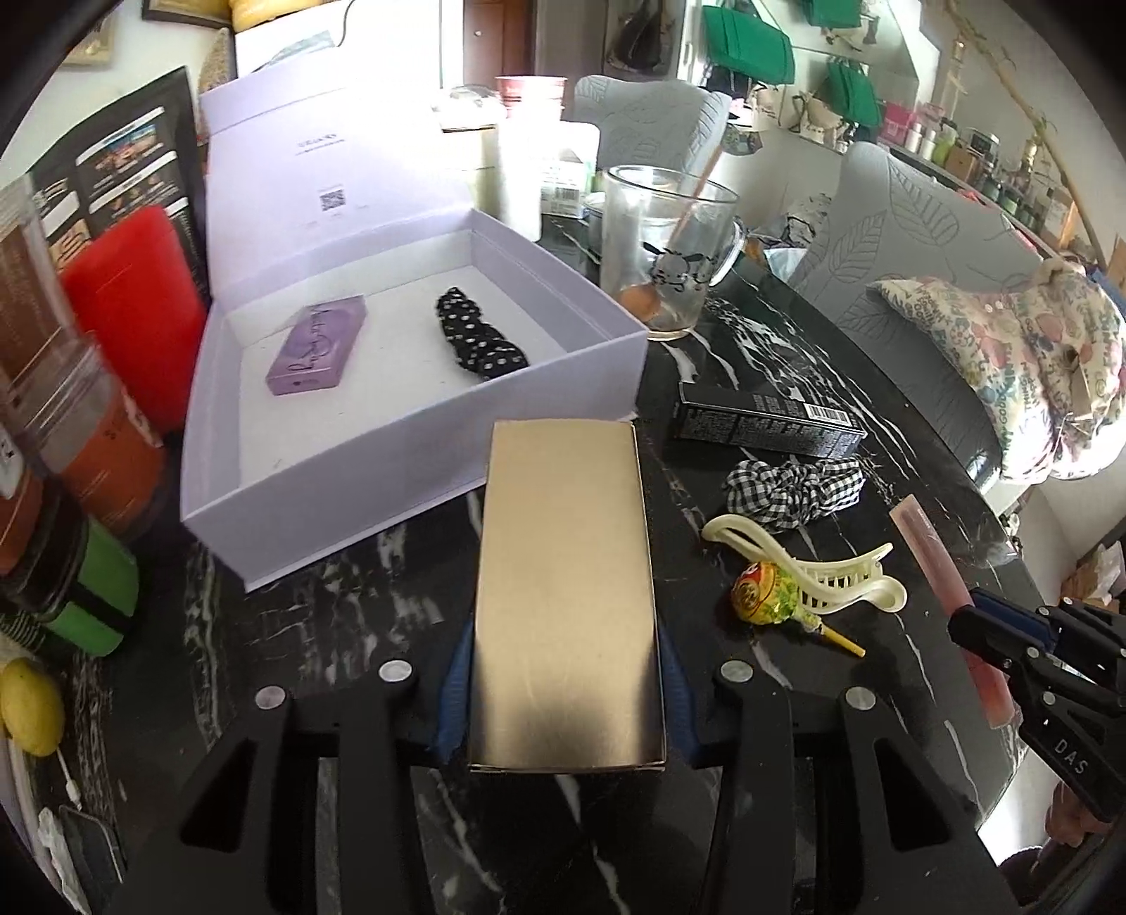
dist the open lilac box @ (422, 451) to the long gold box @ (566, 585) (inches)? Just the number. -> 4
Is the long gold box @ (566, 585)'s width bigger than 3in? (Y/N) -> N
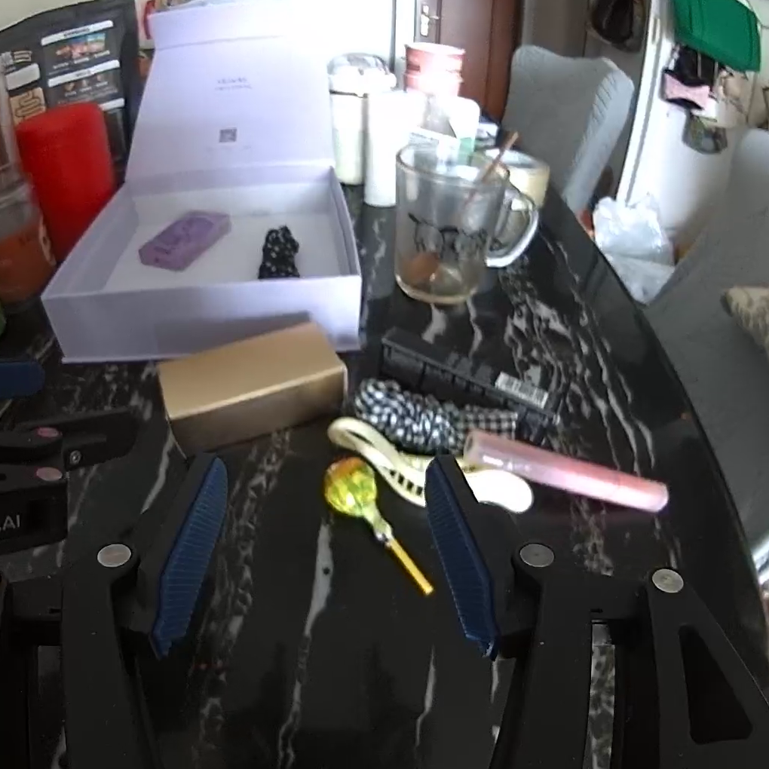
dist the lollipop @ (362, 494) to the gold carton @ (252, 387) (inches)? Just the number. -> 3
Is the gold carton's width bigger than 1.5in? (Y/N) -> Y
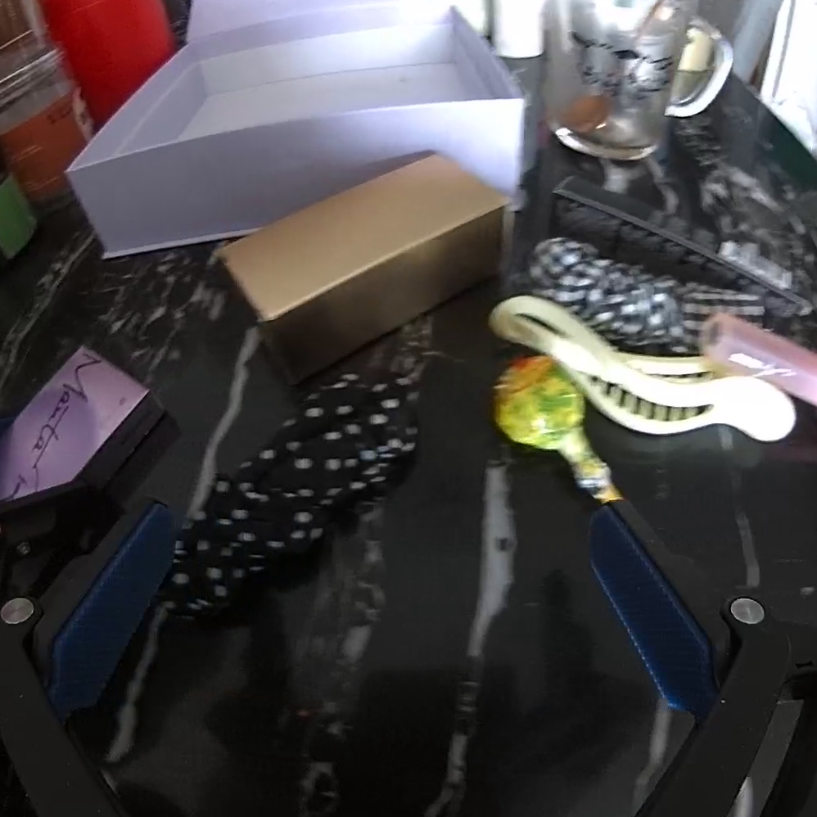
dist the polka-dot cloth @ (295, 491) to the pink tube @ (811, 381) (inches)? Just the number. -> 7
